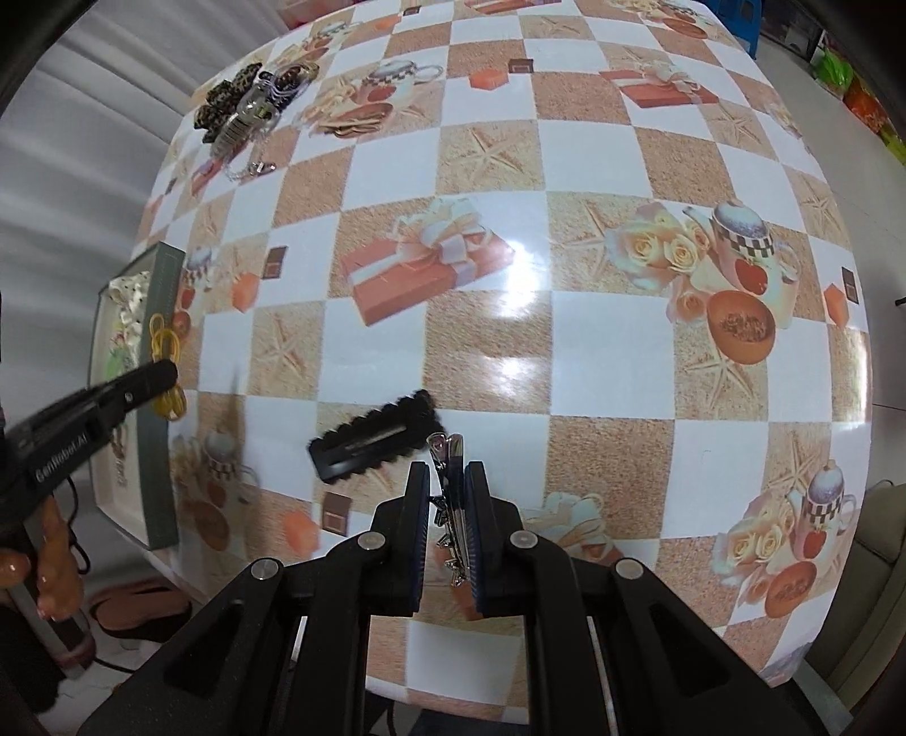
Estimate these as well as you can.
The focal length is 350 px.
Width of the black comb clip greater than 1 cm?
yes
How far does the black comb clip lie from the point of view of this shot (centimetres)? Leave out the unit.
18.3
